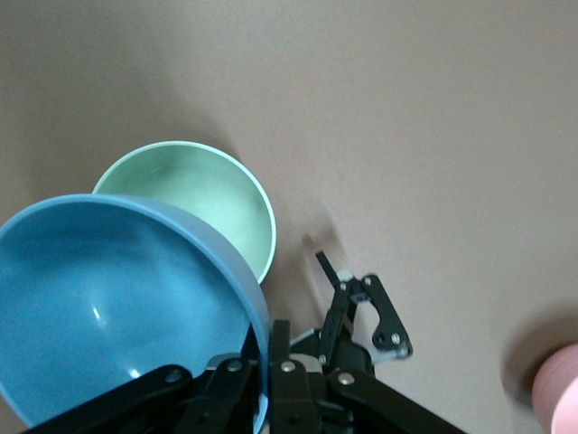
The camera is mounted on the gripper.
Prompt: How much distance separates the camera from the blue bowl near (109, 307)?
Response: Roughly 0.178 meters.

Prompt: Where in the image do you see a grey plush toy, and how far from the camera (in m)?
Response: I can't see the grey plush toy here.

